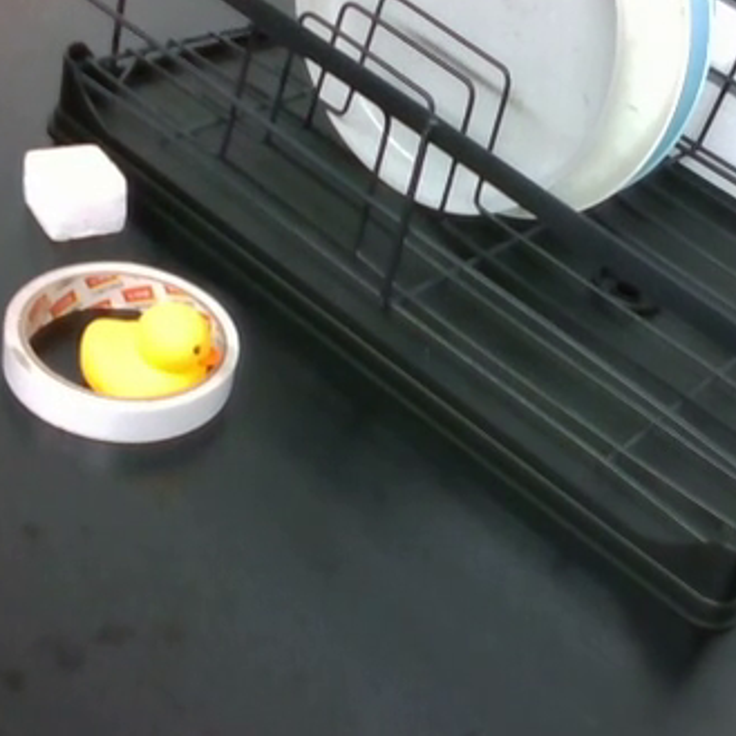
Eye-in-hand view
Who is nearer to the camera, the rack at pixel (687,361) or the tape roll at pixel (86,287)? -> The tape roll.
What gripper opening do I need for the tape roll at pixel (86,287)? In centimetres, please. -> About 9 centimetres.
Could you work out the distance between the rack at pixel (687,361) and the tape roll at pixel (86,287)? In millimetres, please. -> About 288 millimetres.
